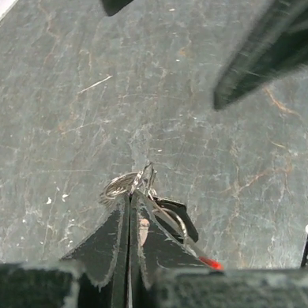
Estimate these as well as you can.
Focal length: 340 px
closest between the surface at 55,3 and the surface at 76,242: the surface at 76,242
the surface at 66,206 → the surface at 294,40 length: 42cm
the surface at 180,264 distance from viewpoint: 8cm
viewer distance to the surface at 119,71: 62cm
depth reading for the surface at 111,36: 67cm
